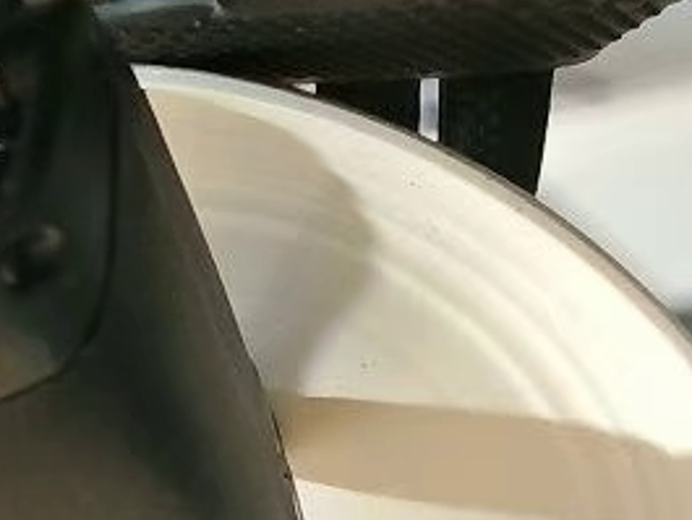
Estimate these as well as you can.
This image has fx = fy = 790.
<question>How much distance separates the camera from the point at (126, 226)?
A. 12.5 centimeters
B. 4.4 centimeters
C. 8.8 centimeters
D. 6.2 centimeters</question>
<answer>D.</answer>
<question>Looking at this photo, what's the depth of the point at (455, 147)?
A. 11.7 centimeters
B. 6.0 centimeters</question>
<answer>A.</answer>
<question>Please tell me the depth of the point at (262, 356) as seen from the camera.
A. 29.4 centimeters
B. 14.6 centimeters
C. 7.2 centimeters</question>
<answer>B.</answer>
